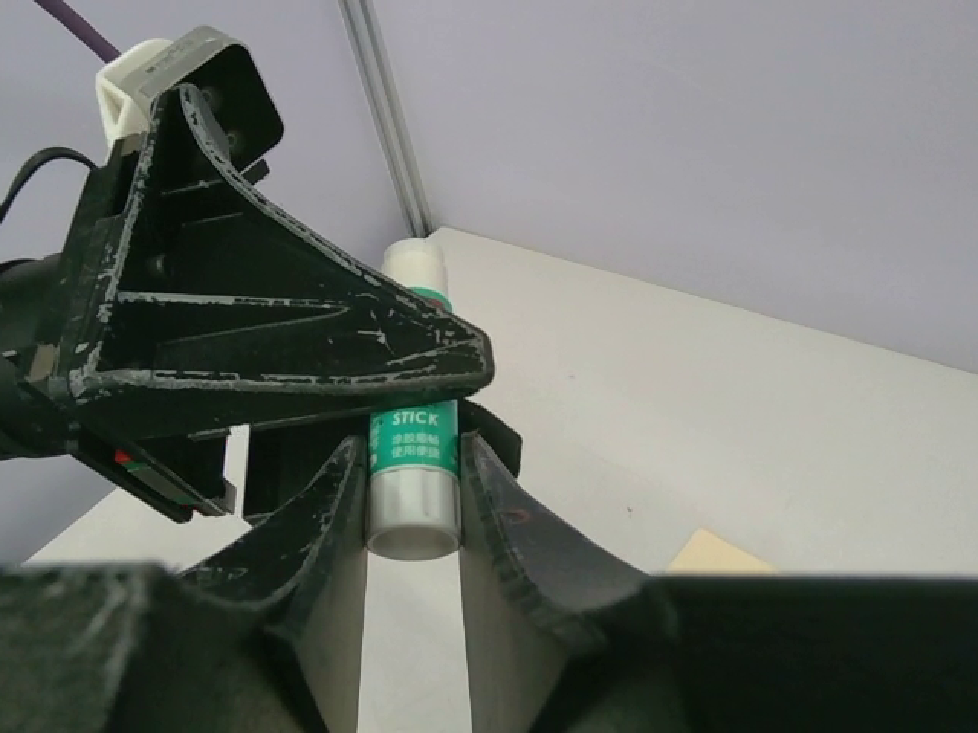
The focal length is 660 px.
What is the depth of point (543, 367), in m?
0.73
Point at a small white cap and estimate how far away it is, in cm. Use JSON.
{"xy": [413, 515], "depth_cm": 12.4}
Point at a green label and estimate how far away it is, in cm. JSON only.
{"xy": [413, 434], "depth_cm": 13.3}
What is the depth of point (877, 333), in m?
0.63
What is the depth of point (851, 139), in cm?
53.6
